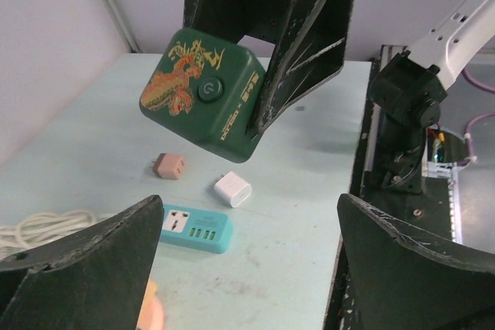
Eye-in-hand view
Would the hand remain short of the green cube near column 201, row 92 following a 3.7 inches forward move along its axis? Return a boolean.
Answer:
False
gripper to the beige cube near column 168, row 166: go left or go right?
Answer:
Left.
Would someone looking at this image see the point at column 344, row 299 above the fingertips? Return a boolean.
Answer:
False.
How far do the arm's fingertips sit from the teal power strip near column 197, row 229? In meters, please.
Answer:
0.289 meters.
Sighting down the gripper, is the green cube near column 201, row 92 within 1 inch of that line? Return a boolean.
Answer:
False
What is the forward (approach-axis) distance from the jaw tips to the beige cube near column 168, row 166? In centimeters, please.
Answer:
24.4 centimeters.
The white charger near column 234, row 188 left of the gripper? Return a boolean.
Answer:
True
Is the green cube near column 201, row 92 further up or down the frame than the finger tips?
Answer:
Up.
